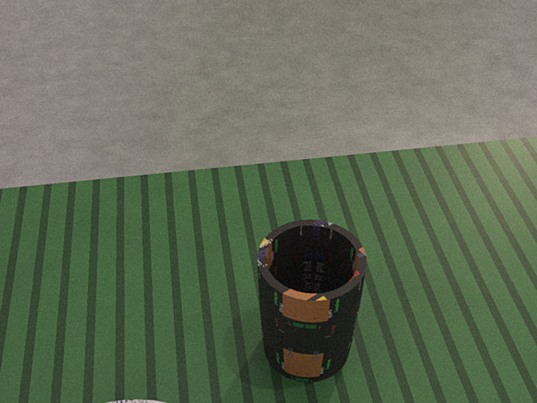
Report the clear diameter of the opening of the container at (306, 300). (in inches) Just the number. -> 1.8
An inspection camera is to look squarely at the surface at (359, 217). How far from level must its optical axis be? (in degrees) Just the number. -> 90
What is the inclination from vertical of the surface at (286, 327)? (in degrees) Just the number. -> 2
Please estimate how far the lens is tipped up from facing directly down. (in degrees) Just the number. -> 47
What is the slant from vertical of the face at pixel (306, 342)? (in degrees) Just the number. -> 2
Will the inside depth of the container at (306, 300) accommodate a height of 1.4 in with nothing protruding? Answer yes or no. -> Yes
